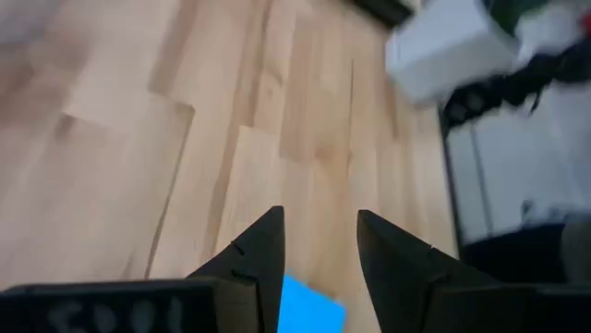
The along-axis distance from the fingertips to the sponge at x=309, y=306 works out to 11 centimeters.
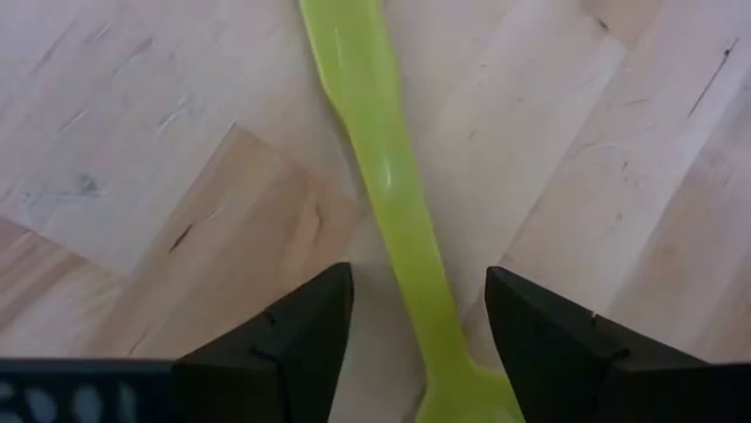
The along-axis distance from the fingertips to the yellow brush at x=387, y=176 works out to 1 centimeter.
